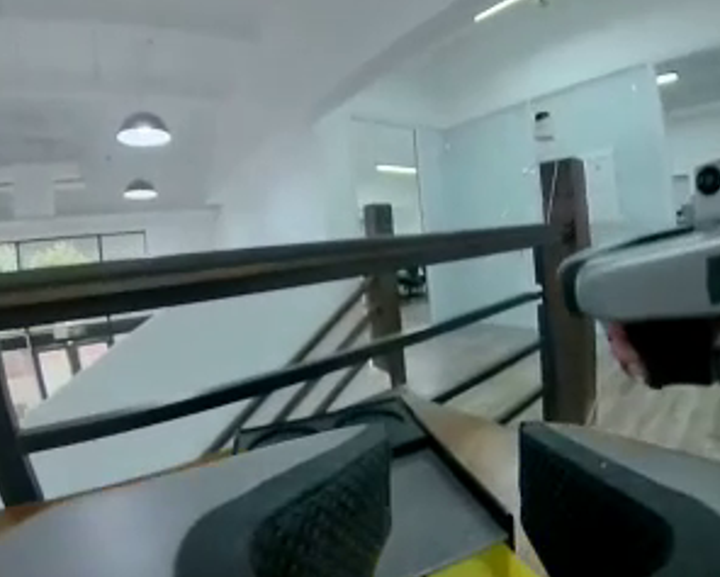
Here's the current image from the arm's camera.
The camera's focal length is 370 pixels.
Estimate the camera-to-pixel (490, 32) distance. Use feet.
~13.1 ft
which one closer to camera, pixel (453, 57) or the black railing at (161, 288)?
the black railing at (161, 288)
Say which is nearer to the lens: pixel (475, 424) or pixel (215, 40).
pixel (475, 424)
